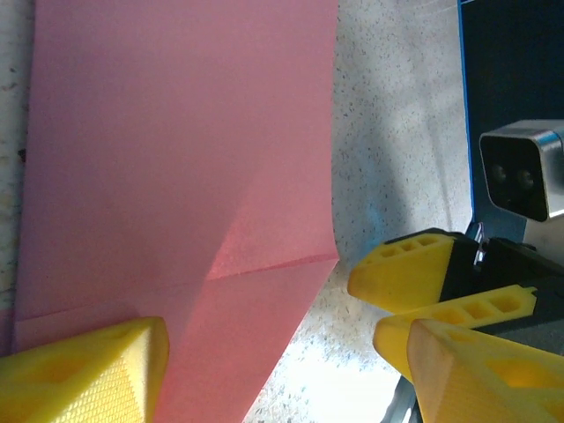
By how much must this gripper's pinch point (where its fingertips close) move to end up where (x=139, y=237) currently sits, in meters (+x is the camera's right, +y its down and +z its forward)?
(-0.044, -0.026, 0.009)

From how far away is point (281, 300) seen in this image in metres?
0.158

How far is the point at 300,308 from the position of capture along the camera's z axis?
170mm

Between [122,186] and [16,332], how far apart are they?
0.141 ft

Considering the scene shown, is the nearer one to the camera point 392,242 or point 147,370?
point 147,370

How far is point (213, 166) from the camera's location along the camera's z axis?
0.405 ft

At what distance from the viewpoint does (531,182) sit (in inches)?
6.11

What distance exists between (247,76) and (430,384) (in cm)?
12.2

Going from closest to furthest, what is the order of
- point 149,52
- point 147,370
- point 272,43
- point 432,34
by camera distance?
point 147,370 < point 149,52 < point 272,43 < point 432,34

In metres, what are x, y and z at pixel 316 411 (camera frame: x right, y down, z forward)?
(0.019, 0.108, 0.184)

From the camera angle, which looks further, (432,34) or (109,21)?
(432,34)

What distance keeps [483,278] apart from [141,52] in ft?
0.656

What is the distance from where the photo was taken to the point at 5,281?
0.078 m

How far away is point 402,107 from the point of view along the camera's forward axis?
11.41 inches

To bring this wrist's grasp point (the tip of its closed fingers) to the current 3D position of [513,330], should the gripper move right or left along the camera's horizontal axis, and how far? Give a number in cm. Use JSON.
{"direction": "right", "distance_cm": 8.1}

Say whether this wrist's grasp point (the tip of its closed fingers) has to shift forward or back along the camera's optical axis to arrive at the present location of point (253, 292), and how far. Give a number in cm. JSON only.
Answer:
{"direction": "forward", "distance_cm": 5.0}

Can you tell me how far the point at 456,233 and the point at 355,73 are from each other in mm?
119

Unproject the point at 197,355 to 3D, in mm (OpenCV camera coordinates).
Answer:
(-30, 51, 121)

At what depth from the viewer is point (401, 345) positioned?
13.7cm

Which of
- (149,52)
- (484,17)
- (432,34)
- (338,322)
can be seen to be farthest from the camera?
(484,17)

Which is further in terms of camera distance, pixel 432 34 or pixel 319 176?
pixel 432 34

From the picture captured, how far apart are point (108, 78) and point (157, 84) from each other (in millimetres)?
14

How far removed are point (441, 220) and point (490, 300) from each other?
0.277 m

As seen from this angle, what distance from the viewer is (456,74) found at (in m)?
0.465

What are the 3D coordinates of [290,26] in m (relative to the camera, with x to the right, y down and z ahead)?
(0.004, -0.088, 0.163)

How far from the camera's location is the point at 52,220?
0.277ft

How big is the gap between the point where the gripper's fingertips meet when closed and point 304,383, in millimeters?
99
